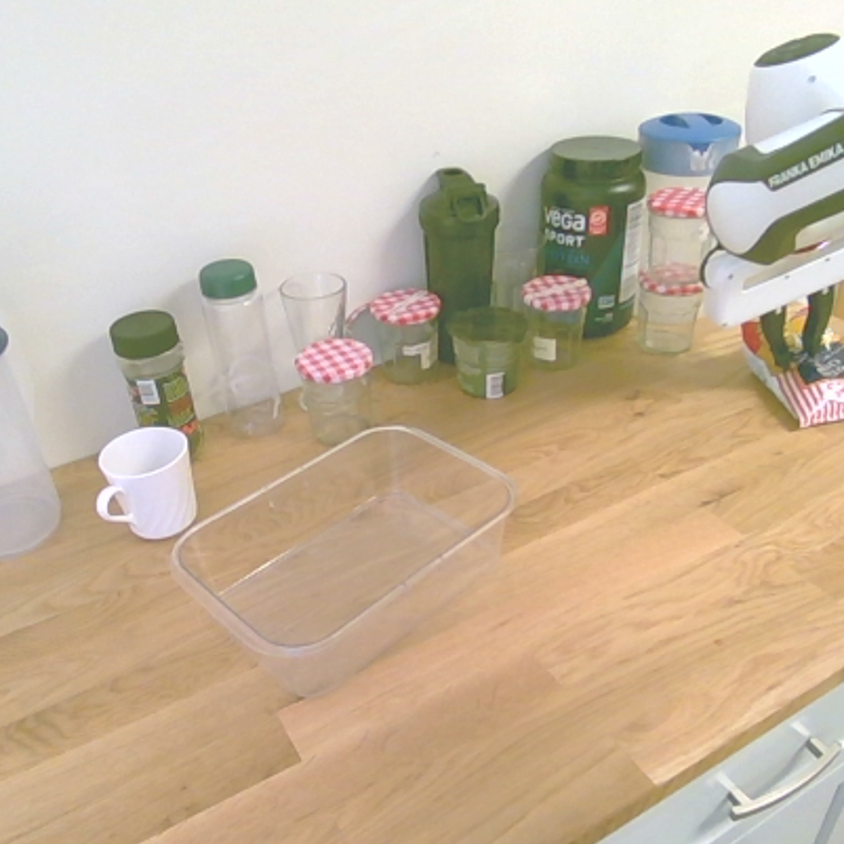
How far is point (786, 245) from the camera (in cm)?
67.3
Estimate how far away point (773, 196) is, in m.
0.640
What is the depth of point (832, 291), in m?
0.880
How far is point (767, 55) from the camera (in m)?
0.724
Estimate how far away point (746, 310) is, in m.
0.861
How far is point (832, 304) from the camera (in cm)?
89.0
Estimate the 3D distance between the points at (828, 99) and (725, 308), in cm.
21.6
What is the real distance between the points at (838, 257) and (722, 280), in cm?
12.5
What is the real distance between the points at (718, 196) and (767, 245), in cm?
5.8
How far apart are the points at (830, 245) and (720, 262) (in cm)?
11.1
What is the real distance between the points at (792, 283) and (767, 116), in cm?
18.4
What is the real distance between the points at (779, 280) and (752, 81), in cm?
20.1
